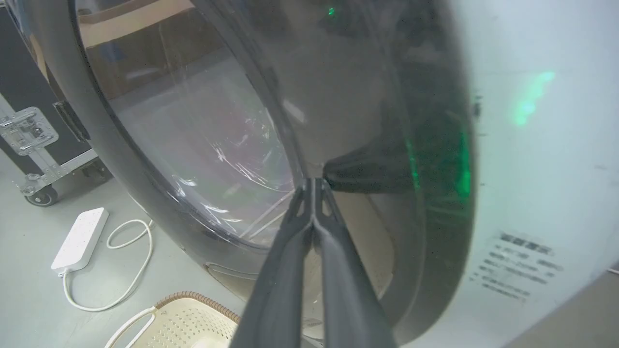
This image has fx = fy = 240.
I'm checking: point (494, 150) further than 6.5 centimetres from the camera?
1. No
2. Yes
2
Find the real distance, not the image one, between point (92, 170) and point (78, 218).
1. 13.5 centimetres
2. 23.7 centimetres
2
Not the pixel distance, the real one: how far is point (77, 159) from point (184, 241)?
1. 285.3 centimetres
2. 157.1 centimetres
3. 86.6 centimetres
3
What distance separates point (565, 280) from the camera?
1. 6.6 centimetres
2. 10.2 centimetres
2
Compare point (78, 218) with point (484, 218): which one is closer to the camera?
1. point (78, 218)
2. point (484, 218)
2
Which is closest to the camera between point (184, 241) and point (92, 170)?
1. point (92, 170)
2. point (184, 241)
2
Could you tell me how far apart point (494, 150) and point (565, 280) really are?
1. 7.5 centimetres
2. 4.8 centimetres
1
Give me the range from the camera to point (77, 159).
1. 339.6 centimetres
2. 85.1 centimetres
3. 214.1 centimetres
4. 134.9 centimetres
2
